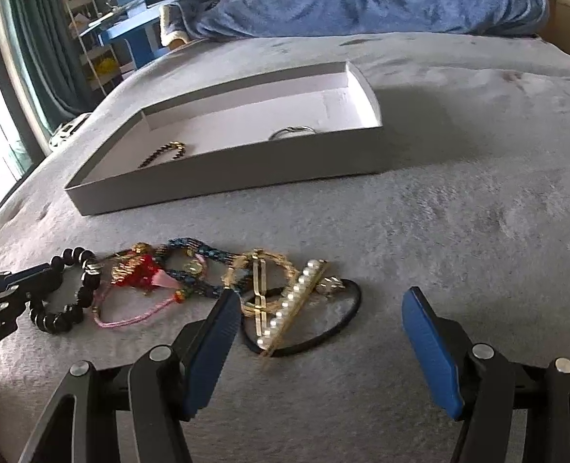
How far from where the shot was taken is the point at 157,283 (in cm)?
15.7

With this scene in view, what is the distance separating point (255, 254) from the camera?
0.539 feet

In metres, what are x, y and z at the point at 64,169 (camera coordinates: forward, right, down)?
(0.384, -0.365, -0.095)

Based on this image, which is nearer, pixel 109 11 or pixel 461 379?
pixel 461 379

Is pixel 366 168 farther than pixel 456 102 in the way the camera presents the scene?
No

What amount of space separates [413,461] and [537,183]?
20.4cm

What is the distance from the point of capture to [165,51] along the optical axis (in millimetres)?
1652

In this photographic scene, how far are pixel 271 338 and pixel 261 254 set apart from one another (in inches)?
2.00

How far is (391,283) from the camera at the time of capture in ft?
0.46

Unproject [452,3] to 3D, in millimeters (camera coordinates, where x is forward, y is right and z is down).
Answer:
(596, 484, -694)

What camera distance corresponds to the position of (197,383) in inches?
2.85

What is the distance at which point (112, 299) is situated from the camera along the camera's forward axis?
173mm

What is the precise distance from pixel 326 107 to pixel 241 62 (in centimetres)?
41.3

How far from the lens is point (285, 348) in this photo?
0.419 feet

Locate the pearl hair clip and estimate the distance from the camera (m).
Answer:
[296, 298], 0.141 m

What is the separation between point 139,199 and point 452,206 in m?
0.24

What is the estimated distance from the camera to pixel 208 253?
0.18m
